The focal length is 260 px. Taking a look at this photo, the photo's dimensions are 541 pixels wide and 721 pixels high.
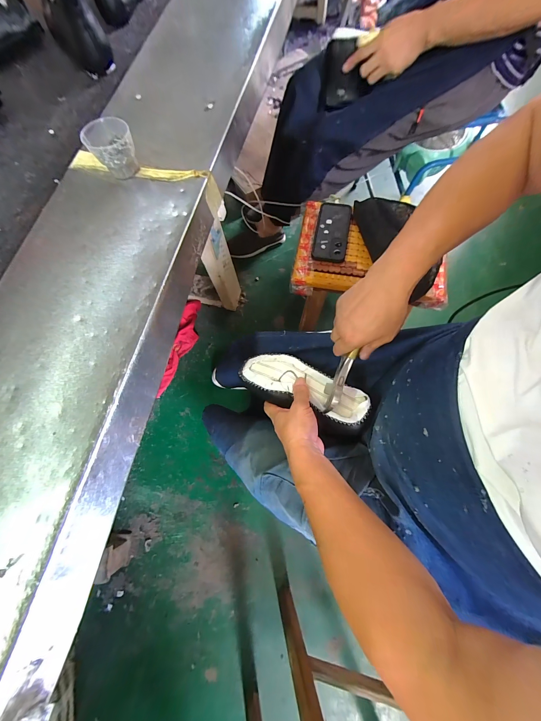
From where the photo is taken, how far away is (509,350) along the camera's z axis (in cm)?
24.5

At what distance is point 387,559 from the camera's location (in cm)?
24.0

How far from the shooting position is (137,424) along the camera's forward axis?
32.6 cm

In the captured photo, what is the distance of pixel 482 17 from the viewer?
512mm

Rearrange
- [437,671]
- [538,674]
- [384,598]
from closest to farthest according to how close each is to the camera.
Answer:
[538,674] < [437,671] < [384,598]

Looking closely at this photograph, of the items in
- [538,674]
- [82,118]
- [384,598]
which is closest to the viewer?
[538,674]

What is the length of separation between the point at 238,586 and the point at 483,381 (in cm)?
97.3

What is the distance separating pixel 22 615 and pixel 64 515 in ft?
0.302

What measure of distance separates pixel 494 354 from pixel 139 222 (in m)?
0.465

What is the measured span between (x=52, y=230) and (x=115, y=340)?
0.206 metres

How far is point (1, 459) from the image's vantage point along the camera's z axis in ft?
0.960

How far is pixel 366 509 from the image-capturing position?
0.940 ft

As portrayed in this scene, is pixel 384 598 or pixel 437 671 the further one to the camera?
pixel 384 598

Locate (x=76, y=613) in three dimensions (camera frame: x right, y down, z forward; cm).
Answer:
(-20.4, 26.6, 27.8)

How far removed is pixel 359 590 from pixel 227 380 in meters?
0.422

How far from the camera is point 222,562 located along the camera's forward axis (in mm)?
855

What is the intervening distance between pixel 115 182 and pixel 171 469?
34.40 inches

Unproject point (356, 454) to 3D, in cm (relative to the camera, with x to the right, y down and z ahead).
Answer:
(14.1, 15.3, 41.9)

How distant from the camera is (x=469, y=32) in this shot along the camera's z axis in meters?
0.539

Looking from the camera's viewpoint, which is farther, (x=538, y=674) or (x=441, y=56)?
(x=441, y=56)

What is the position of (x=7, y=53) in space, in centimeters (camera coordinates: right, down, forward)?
(-53.9, -63.1, 55.2)

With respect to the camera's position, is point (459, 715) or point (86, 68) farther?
point (86, 68)

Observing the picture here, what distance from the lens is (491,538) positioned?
0.771ft
